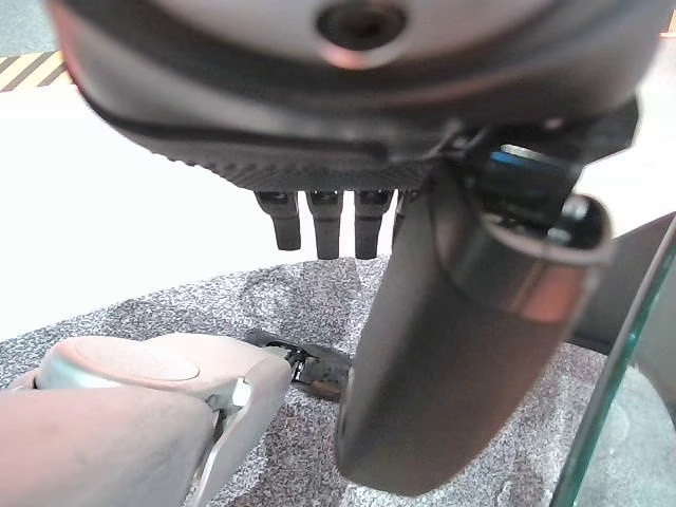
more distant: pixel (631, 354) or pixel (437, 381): pixel (631, 354)
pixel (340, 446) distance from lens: 8.8 centimeters
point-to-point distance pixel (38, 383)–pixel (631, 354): 29.0 centimeters
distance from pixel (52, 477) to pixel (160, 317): 39.4 centimeters
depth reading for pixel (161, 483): 12.1 centimeters
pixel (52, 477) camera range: 8.7 centimeters
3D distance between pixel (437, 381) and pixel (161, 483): 12.3 centimeters
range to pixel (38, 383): 13.8 centimeters
